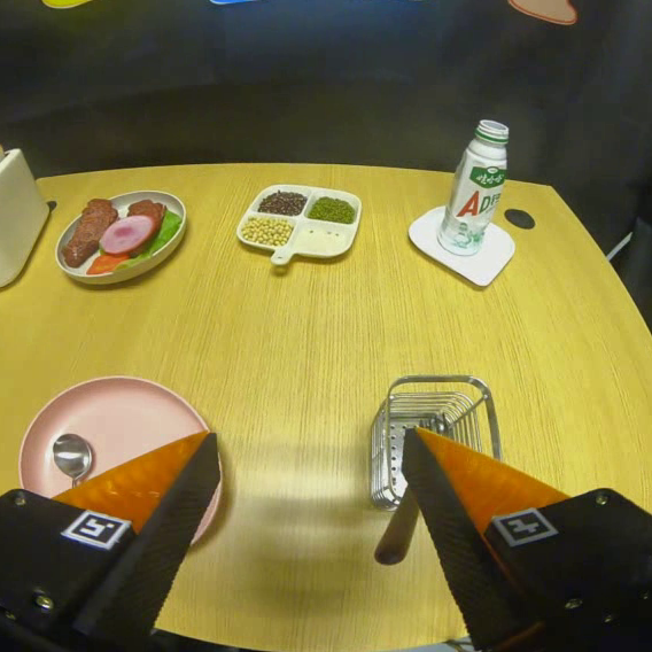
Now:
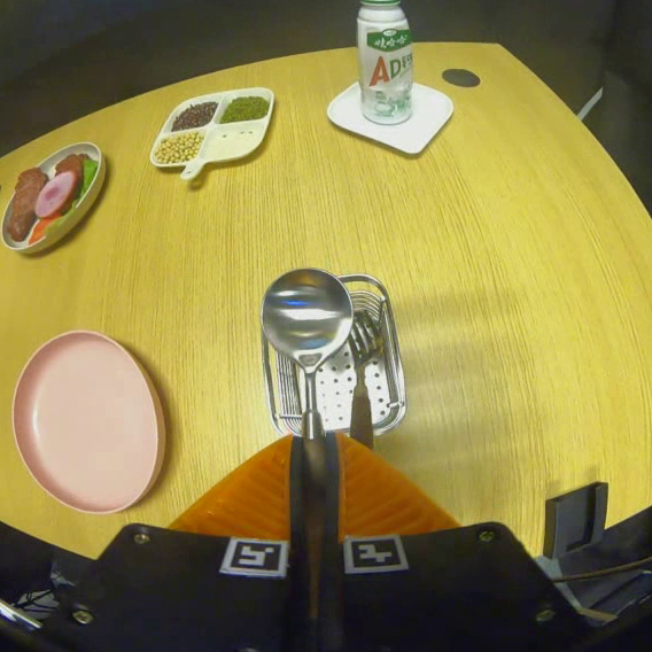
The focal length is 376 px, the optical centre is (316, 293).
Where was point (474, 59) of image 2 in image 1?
[531, 200]
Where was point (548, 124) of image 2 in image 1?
[587, 270]
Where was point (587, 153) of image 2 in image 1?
[615, 297]
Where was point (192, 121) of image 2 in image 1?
[280, 207]
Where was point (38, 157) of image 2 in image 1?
[108, 190]
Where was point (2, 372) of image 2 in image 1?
[18, 390]
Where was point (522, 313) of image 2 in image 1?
[557, 429]
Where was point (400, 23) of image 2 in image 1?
[502, 162]
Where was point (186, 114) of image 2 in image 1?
[274, 198]
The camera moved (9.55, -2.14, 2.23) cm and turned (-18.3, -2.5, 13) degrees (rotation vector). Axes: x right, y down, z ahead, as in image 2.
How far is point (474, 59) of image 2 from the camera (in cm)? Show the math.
In image 1: (531, 200)
Lens distortion: too large to triangulate
Depth: about 46.8 cm
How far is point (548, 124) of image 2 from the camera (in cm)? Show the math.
In image 1: (587, 270)
Lens distortion: too large to triangulate
Depth: about 38.6 cm
